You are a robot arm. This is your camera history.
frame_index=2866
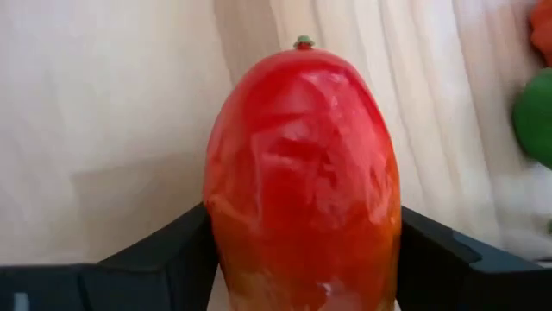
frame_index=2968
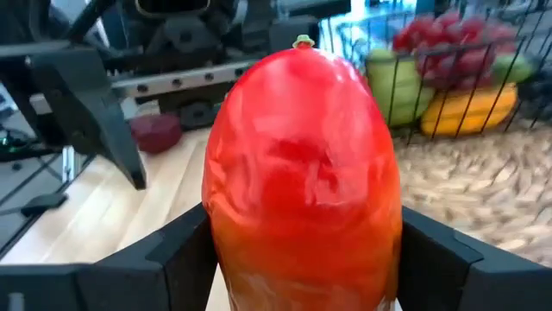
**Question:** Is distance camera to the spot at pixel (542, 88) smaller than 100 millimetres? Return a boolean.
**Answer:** false

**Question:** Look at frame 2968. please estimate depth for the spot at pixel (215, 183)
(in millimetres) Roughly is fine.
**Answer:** 79 millimetres

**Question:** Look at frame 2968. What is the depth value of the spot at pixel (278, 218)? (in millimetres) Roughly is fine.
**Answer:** 68 millimetres

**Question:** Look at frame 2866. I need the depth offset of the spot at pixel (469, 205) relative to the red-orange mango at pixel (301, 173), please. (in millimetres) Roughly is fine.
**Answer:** 89 millimetres

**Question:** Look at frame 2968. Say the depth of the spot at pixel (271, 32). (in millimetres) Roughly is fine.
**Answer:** 169 millimetres

